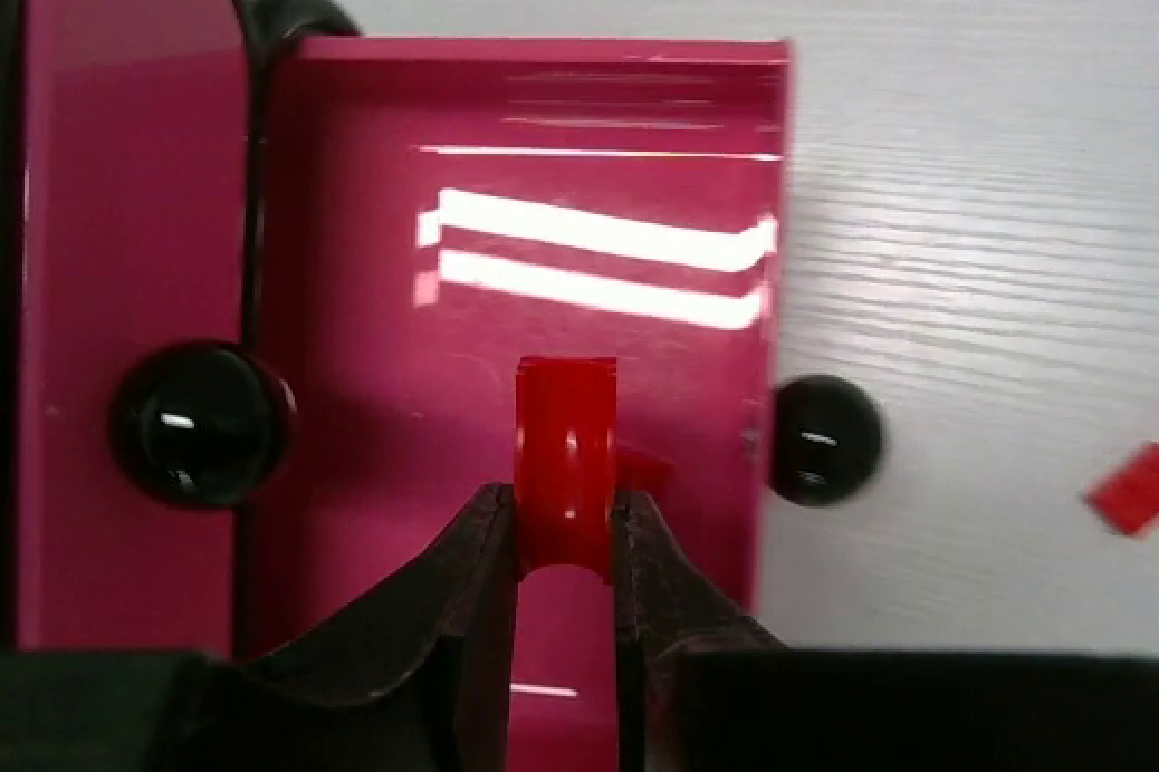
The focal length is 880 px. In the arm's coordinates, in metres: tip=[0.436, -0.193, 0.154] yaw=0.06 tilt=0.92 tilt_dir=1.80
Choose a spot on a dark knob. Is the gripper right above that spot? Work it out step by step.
Dark knob: pixel (202, 413)
Going straight down, the gripper lands at: (568, 508)
Error right in the picture ≈ -0.058 m
Error up in the picture ≈ 0.016 m
Picture right, in the arm's axes = (cos(yaw), sin(yaw)) = (cos(0.06), sin(0.06)) = (0.998, 0.060)
Picture up, in the arm's axes = (-sin(yaw), cos(yaw)) = (-0.060, 0.998)
Move = error right × picture right + error up × picture up = -0.058 × (0.998, 0.060) + 0.016 × (-0.060, 0.998) = (-0.059, 0.012) m
New position = tip + move = (0.436, -0.193) + (-0.059, 0.012) = (0.377, -0.181) m
Length of the move = √((-0.059)² + 0.012²) = 0.060 m
Lined up (within 0.02 m)? 0.060 ≥ 0.02, so no
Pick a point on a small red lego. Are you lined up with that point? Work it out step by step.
Small red lego: pixel (1155, 480)
Going straight down, the gripper lands at: (568, 508)
Error right in the picture ≈ 0.136 m
Error up in the picture ≈ -0.002 m
Picture right, in the arm's axes = (cos(yaw), sin(yaw)) = (cos(0.06), sin(0.06)) = (0.998, 0.060)
Picture up, in the arm's axes = (-sin(yaw), cos(yaw)) = (-0.060, 0.998)
Move = error right × picture right + error up × picture up = 0.136 × (0.998, 0.060) + (-0.002) × (-0.060, 0.998) = (0.136, 0.006) m
New position = tip + move = (0.436, -0.193) + (0.136, 0.006) = (0.572, -0.187) m
Length of the move = √(0.136² + 0.006²) = 0.136 m
Lined up (within 0.02 m)? 0.136 ≥ 0.02, so no
